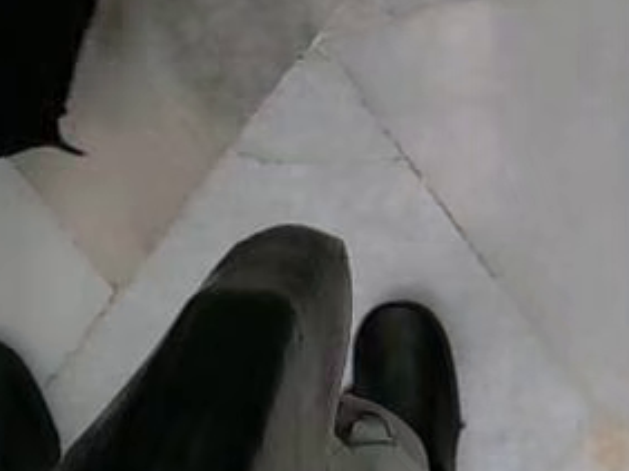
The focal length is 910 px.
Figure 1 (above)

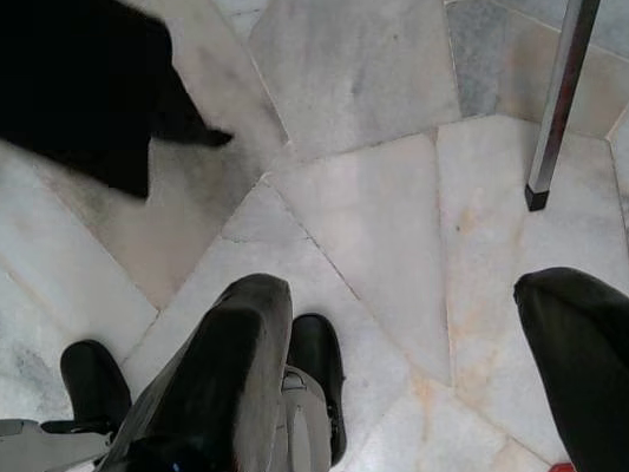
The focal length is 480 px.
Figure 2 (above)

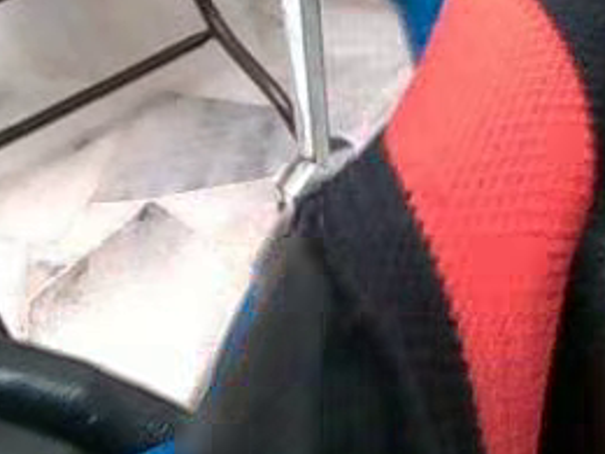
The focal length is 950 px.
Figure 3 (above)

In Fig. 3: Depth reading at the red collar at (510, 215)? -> 62 mm.
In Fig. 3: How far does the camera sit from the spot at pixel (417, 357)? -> 60 mm.
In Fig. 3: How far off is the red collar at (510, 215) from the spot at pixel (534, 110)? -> 8 mm.
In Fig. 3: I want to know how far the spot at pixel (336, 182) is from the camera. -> 69 mm.
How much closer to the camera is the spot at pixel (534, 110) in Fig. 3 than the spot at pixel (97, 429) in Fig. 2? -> 537 mm.
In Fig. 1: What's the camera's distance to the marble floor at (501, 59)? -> 664 mm.
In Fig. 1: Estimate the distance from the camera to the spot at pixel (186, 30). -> 705 mm.
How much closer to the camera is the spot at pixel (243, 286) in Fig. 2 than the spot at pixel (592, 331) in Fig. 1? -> 566 mm.
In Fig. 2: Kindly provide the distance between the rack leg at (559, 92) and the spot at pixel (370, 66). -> 279 mm.
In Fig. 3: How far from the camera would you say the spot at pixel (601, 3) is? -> 71 mm.
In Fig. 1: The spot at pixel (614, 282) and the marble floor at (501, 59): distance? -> 190 mm.
